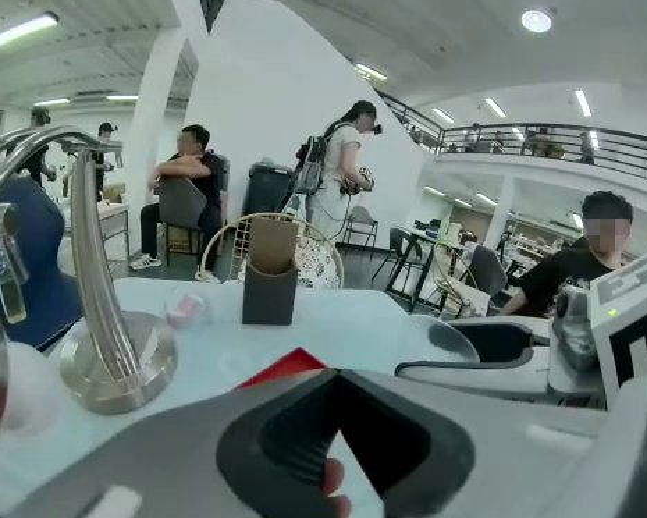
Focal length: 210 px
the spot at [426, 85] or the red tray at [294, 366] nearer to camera It looks like the red tray at [294, 366] is nearer.
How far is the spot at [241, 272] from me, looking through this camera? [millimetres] Its depth is about 792 millimetres.
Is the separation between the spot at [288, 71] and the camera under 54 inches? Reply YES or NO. NO
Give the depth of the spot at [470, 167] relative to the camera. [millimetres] The spot at [470, 167] sits about 3743 millimetres away.
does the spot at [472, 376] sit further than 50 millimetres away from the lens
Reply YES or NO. YES
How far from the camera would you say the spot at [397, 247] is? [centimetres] It's roughly 223 centimetres from the lens.
